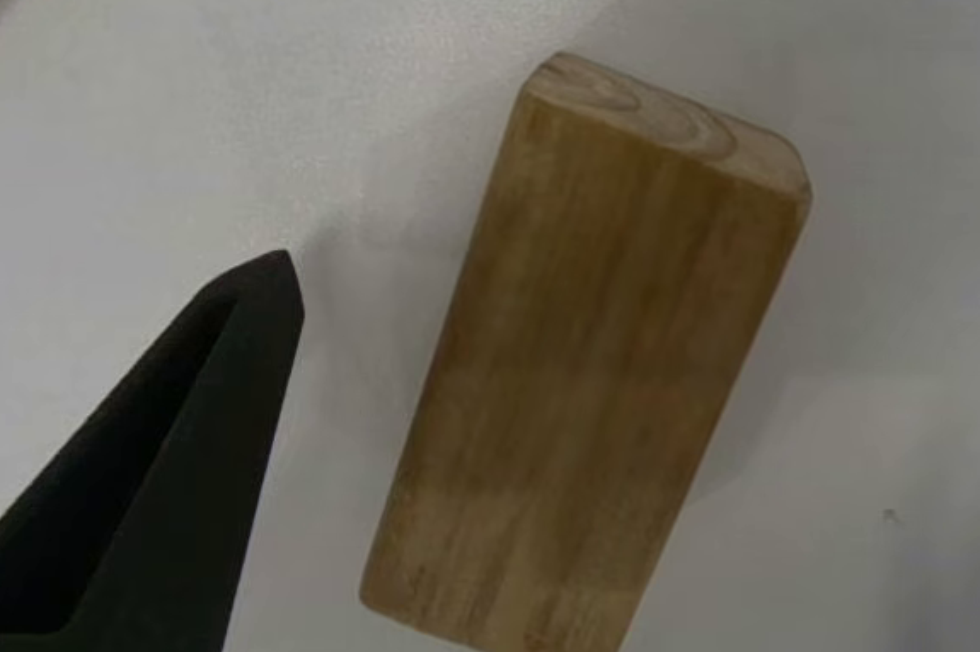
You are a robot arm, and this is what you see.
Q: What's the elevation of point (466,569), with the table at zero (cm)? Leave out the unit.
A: 3.0
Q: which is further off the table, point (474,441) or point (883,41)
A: point (474,441)
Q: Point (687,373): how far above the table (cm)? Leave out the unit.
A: 3.0
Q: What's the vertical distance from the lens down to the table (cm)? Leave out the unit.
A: 12.9
